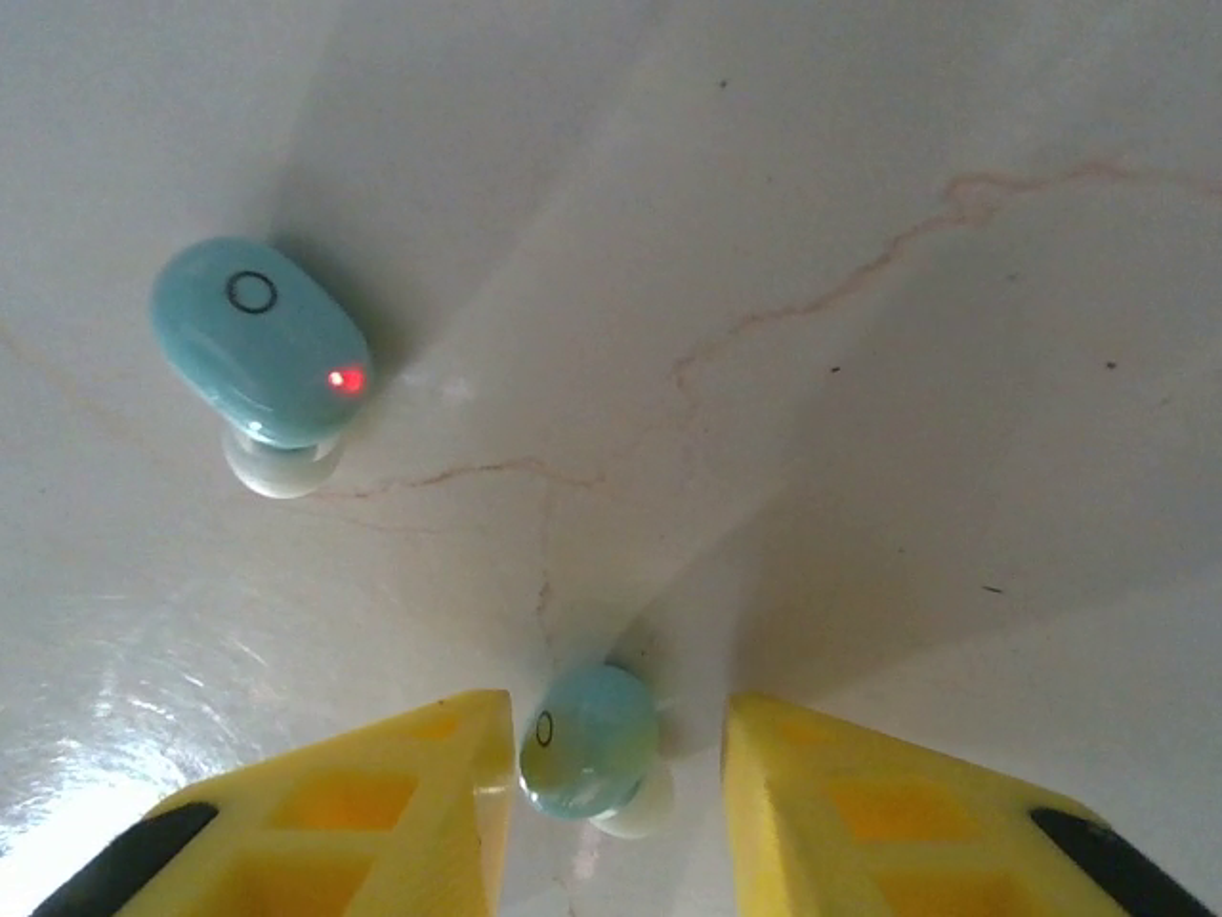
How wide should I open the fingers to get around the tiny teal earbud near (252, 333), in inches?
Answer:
approximately 0.6 in
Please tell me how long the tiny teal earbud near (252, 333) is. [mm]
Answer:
approximately 25 mm
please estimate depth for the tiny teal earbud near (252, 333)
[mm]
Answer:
approximately 67 mm
